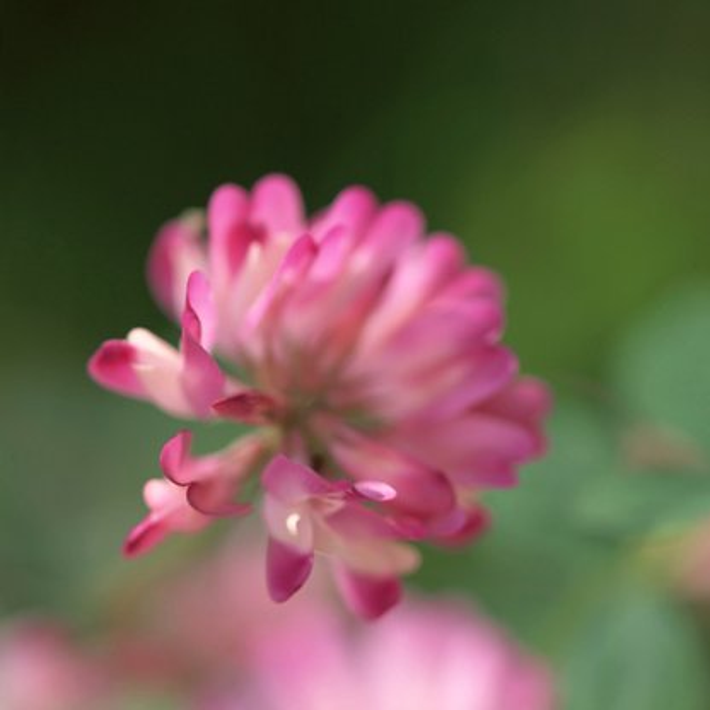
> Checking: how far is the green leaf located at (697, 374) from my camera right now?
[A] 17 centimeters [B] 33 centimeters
[A]
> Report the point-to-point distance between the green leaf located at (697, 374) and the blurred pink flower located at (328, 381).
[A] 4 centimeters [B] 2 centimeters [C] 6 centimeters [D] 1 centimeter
[A]
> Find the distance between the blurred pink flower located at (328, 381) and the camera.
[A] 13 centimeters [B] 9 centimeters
[A]
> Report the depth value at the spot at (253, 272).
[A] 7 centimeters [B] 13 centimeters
[B]
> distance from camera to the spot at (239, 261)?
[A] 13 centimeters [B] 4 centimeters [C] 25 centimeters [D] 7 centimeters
[A]
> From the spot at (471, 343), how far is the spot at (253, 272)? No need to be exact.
1 centimeter.
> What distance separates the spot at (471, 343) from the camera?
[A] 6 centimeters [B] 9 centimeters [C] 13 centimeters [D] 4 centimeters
[C]
